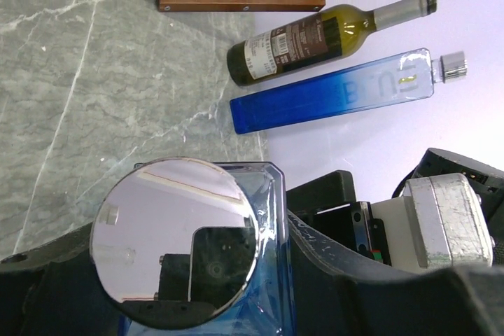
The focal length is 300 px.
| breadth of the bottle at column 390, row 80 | 5.8 cm |
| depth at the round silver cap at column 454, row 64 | 35.1 cm |
